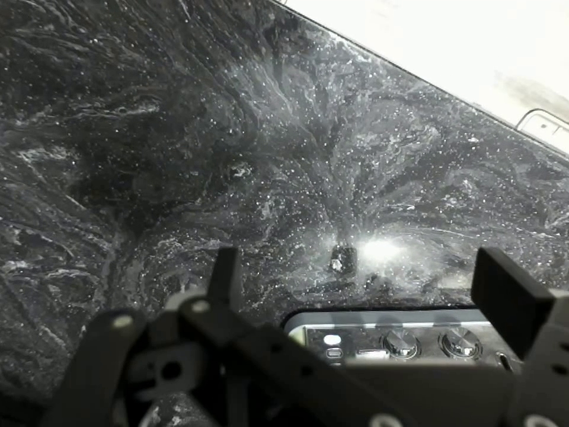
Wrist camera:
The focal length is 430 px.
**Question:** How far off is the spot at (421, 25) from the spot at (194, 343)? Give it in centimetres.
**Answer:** The distance is about 30.3 cm.

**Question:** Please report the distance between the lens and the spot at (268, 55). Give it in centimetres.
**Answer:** The spot at (268, 55) sits about 33.0 cm away.

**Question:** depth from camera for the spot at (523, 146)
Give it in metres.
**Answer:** About 0.378 m.

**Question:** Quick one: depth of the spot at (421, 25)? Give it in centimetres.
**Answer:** Maybe 32.6 cm.

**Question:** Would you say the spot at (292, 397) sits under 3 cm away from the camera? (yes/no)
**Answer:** No

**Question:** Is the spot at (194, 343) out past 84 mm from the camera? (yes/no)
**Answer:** Yes

